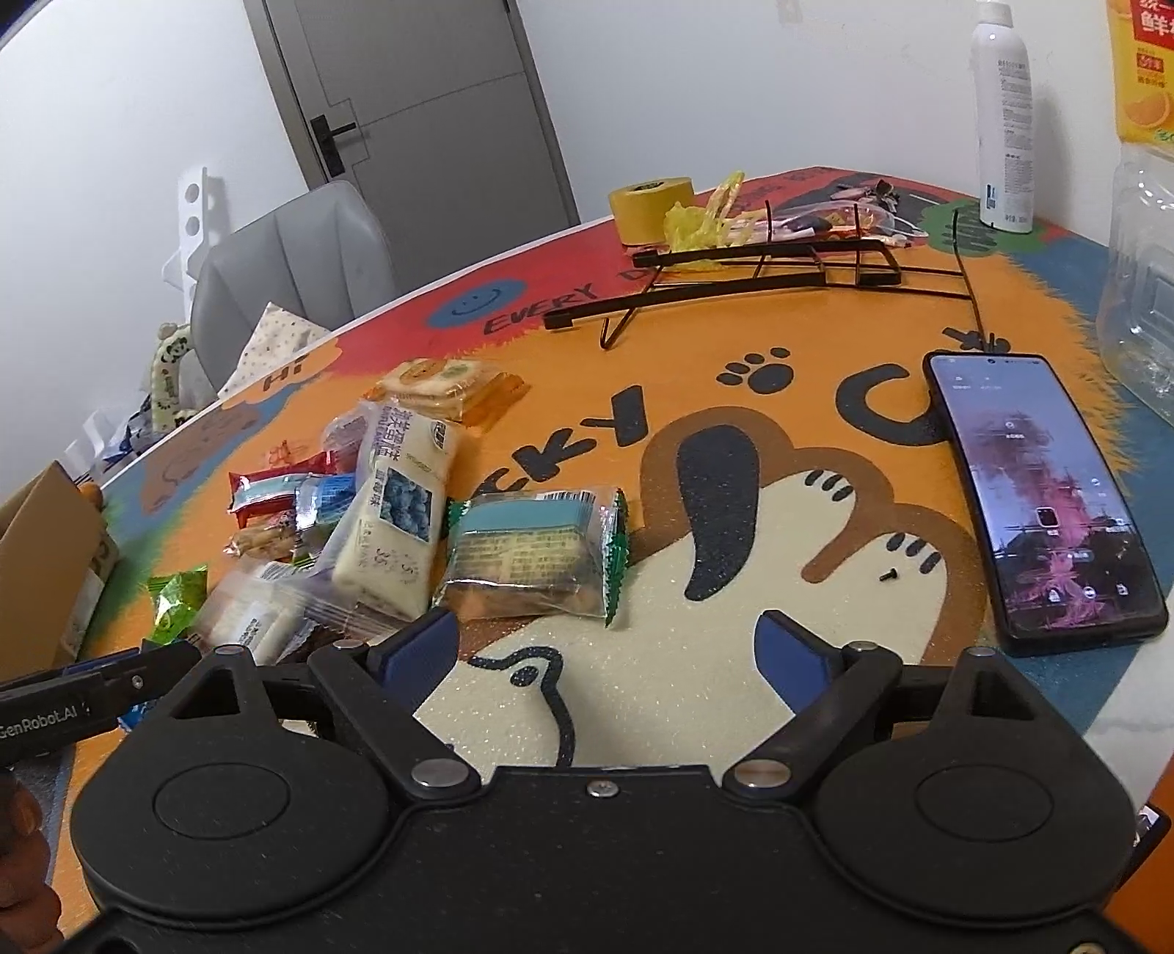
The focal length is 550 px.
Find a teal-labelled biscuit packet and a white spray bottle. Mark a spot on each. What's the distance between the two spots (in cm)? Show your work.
Teal-labelled biscuit packet: pixel (536, 558), depth: about 18.9 cm
White spray bottle: pixel (1002, 118), depth: about 29.9 cm
Difference in the image plane: about 50.7 cm
Depth difference = 29.9 - 18.9 = 11.0 cm
Distance = sqrt(difference in the image plane^2 + depth difference^2) = sqrt(50.7^2 + 11.0^2) = 51.9 cm
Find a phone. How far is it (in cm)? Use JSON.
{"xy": [1043, 492], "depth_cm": 15.8}
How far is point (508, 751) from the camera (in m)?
0.157
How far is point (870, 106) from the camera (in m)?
0.540
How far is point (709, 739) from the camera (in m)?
0.146
